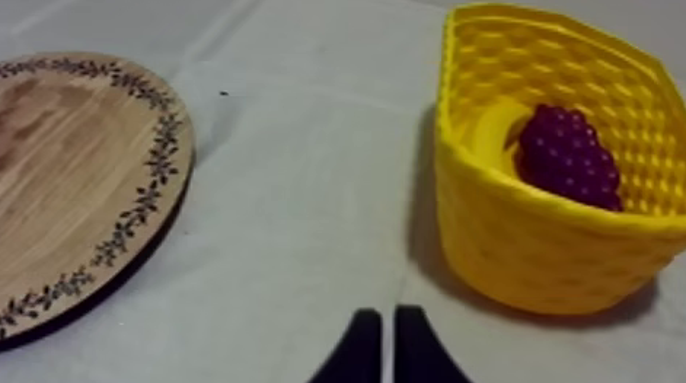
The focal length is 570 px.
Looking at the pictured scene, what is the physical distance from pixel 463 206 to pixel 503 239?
27 mm

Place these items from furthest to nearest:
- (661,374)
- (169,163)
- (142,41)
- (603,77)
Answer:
(142,41) > (603,77) > (169,163) > (661,374)

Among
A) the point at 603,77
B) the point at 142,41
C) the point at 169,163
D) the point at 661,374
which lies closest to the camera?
the point at 661,374

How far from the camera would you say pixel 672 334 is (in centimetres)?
32.1

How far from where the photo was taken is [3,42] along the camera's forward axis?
49.4 cm

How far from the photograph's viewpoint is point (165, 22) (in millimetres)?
534

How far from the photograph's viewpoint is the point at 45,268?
30.9cm

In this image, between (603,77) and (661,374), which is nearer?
(661,374)

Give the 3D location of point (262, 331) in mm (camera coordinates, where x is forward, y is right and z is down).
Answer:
(306, -45, 77)

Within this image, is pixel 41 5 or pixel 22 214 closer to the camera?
pixel 22 214

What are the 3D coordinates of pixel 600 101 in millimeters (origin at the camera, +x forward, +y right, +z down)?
(426, 210, -75)

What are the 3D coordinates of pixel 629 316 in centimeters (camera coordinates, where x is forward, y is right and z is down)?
(33.1, 18.6, 8.3)

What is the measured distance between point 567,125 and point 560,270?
0.16 metres

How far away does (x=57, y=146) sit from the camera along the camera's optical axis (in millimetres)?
391

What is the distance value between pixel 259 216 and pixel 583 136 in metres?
0.24

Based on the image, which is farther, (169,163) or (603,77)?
(603,77)

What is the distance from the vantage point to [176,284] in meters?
0.32

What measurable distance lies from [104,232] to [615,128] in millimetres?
387

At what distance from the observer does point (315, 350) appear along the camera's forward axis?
0.30 m

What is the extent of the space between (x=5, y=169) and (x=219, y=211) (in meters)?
0.18

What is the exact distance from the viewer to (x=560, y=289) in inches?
11.78

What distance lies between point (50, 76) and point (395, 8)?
0.36m

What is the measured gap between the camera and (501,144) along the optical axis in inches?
16.51
